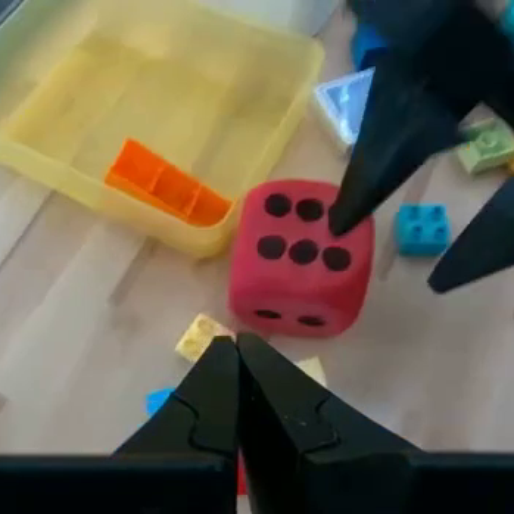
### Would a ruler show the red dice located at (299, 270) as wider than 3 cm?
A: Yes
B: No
A

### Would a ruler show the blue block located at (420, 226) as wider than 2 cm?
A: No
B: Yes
B

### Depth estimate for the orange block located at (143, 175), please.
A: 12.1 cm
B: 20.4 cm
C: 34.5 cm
C

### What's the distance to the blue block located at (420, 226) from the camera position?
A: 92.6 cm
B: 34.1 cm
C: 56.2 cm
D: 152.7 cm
B

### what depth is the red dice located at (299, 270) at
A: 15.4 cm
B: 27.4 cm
B

